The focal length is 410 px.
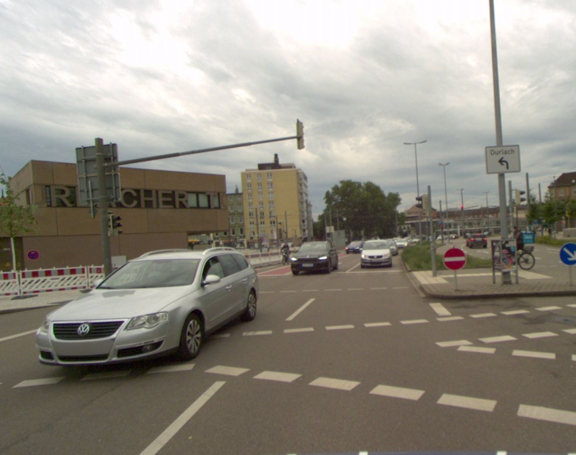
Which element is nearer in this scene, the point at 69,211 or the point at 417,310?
the point at 417,310

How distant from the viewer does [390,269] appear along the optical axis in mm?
21544

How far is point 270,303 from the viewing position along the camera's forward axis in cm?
1168

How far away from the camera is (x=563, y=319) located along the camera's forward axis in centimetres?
686

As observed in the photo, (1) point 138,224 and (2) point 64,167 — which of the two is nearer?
(2) point 64,167

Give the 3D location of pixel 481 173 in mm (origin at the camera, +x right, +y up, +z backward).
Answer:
(5087, 1407, -9974)

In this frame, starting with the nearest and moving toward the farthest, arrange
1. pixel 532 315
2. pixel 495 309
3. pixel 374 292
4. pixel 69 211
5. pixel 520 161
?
pixel 532 315, pixel 495 309, pixel 520 161, pixel 374 292, pixel 69 211

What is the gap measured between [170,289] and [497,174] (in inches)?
336

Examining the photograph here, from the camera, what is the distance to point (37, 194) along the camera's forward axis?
2851 centimetres

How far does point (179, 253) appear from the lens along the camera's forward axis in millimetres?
33275

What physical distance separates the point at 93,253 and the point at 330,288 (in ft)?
69.2

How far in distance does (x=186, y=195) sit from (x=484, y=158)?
26988 mm

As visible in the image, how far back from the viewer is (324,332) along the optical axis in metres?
7.42

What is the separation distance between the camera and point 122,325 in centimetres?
521

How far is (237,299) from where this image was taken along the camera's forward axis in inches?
297

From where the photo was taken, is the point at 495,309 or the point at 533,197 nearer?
the point at 495,309

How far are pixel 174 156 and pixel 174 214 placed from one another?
16496 mm

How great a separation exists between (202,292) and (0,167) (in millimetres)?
19167

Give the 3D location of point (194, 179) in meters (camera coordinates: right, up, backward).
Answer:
(-6.87, 3.72, -34.42)

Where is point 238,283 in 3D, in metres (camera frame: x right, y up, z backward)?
(-0.83, -1.06, -7.97)

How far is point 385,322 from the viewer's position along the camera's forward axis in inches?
313

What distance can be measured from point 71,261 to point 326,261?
1814 cm

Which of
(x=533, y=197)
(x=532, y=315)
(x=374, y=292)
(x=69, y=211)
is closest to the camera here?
(x=532, y=315)
